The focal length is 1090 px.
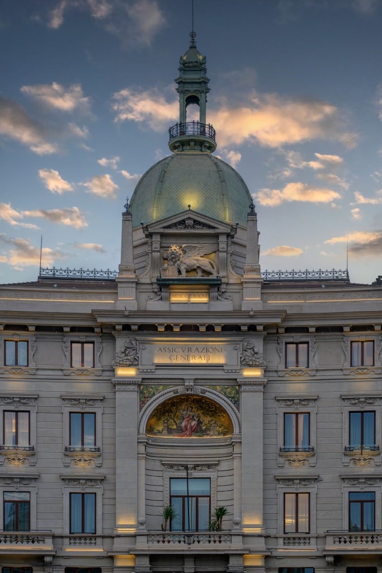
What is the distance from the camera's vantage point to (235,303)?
70.4 metres

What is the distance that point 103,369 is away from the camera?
69625 millimetres

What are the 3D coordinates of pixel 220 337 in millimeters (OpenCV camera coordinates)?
(1895, 3235, 69812)

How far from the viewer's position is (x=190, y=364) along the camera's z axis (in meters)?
69.6

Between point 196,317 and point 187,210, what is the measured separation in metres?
7.20

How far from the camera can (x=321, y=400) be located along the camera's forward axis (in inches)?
2739

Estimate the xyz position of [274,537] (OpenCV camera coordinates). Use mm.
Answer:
(5242, 15673, 68250)

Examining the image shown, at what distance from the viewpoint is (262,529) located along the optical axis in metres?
67.8

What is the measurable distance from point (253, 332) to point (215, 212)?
12763mm

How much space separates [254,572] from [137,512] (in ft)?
26.5

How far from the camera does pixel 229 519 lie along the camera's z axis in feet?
227

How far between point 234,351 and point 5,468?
1617cm

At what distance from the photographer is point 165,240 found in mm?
71250

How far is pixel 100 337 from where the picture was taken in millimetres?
70062

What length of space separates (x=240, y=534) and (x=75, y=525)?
1042 cm

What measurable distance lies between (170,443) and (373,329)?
49.2 ft

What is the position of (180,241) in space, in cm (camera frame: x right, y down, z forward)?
(-69, -294, 7131)

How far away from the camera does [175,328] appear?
228 feet
